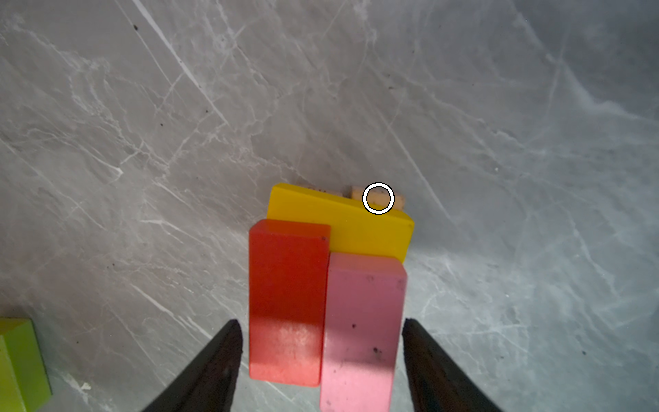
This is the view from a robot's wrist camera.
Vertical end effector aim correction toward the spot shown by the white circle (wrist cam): Up
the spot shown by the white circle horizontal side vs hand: Right
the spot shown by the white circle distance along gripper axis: 1.4 inches
